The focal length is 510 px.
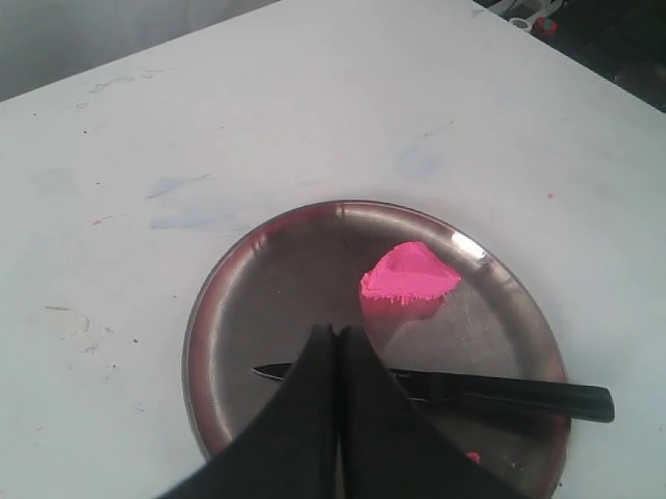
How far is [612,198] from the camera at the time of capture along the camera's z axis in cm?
49.9

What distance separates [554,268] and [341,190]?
19.0 centimetres

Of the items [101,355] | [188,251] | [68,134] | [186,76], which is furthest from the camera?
[186,76]

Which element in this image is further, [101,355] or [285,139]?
[285,139]

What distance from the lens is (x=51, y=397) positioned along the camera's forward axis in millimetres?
320

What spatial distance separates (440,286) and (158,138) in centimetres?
28.4

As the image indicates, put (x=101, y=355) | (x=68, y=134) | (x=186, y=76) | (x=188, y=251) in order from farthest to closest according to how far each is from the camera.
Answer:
1. (x=186, y=76)
2. (x=68, y=134)
3. (x=188, y=251)
4. (x=101, y=355)

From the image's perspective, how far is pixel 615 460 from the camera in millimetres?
336

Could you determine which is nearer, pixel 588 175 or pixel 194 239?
pixel 194 239

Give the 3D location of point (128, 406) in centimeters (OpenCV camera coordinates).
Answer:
(-12.7, 11.3, 32.2)

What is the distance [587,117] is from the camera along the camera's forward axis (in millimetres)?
585

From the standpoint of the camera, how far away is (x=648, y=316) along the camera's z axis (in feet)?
1.36

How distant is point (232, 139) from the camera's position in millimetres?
480

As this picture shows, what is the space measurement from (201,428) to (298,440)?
0.26 meters

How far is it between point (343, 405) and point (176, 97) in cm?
48.3

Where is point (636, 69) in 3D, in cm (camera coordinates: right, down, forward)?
(137.1, -70.9, 233.1)

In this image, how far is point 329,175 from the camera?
464 mm

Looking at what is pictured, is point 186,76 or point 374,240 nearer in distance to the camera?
point 374,240

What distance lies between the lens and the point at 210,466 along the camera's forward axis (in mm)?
66

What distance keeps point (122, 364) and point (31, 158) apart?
0.22 metres

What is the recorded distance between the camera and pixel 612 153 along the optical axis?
0.55 meters

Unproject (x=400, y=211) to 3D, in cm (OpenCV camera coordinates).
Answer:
(5.7, -1.2, 42.5)

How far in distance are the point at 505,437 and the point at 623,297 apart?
0.569ft
